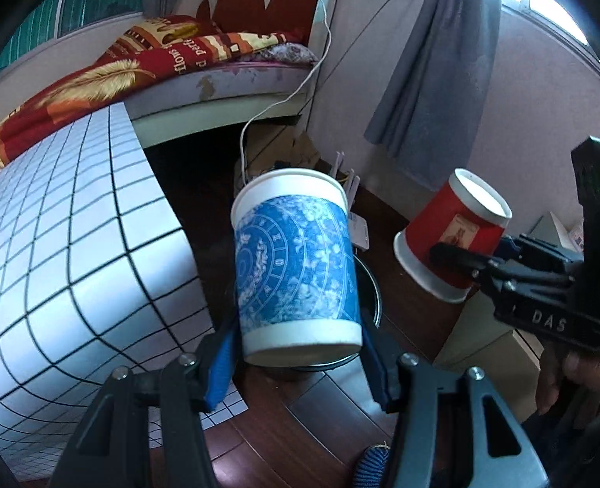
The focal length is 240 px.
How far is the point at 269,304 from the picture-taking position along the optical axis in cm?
8.6

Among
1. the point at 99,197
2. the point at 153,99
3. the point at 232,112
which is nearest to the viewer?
the point at 99,197

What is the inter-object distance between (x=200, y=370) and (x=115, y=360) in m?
0.129

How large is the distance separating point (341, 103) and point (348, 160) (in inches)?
9.34

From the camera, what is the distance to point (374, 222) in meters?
0.889

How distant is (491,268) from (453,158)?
0.487 metres

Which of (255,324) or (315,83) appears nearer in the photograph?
(255,324)

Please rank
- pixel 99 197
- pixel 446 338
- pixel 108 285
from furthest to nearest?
1. pixel 446 338
2. pixel 99 197
3. pixel 108 285

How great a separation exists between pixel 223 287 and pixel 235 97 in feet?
1.925

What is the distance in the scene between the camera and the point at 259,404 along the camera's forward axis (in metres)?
0.422

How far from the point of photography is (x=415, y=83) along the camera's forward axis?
17.59 inches

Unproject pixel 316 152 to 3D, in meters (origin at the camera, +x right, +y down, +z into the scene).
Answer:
(0.056, -0.316, 0.778)

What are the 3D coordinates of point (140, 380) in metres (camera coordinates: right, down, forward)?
(-0.059, 0.049, 0.062)

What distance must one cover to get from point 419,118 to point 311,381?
67.2cm

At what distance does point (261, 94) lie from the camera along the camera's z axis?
0.698m

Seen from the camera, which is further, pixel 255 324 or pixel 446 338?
pixel 446 338

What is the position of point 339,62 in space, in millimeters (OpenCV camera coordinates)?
(152, -692, 705)

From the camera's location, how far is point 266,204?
4.33 inches

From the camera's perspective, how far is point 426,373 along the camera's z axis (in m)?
0.064

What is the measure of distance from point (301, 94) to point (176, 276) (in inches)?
36.24

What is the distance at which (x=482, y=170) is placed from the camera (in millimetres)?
531

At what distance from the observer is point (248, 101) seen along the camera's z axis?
688mm
